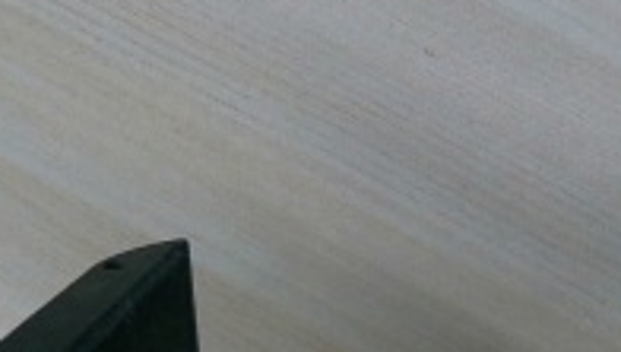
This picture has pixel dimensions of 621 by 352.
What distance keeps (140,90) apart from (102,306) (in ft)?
0.28

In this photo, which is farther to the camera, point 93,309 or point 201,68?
point 201,68

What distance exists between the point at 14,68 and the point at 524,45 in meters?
0.11

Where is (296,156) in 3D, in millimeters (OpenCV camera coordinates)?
(-2, -4, 148)

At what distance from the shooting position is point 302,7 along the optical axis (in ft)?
0.51

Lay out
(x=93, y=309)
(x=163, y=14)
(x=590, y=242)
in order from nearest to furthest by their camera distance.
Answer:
(x=93, y=309)
(x=590, y=242)
(x=163, y=14)

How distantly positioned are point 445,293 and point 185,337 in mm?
64

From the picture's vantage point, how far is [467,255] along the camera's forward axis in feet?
0.46

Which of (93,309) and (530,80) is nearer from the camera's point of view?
(93,309)

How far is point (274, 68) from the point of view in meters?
0.15

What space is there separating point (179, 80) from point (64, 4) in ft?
0.10

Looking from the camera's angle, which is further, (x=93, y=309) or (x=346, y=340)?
(x=346, y=340)

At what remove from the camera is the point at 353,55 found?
152mm

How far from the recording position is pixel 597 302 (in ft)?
0.44

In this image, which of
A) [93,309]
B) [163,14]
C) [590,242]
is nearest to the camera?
[93,309]

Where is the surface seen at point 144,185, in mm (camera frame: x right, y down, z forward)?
(-34, 2, 151)

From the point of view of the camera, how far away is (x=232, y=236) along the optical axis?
14.6 centimetres

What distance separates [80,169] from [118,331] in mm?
82

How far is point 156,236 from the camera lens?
0.15 m

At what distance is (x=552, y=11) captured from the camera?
0.491 ft

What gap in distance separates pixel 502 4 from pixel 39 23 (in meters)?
0.10

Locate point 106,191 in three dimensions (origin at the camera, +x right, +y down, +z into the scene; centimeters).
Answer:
(-4.1, 0.4, 15.1)

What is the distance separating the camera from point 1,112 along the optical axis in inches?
6.18
